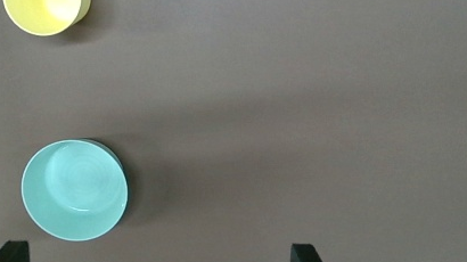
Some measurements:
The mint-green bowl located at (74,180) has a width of 119 millimeters.
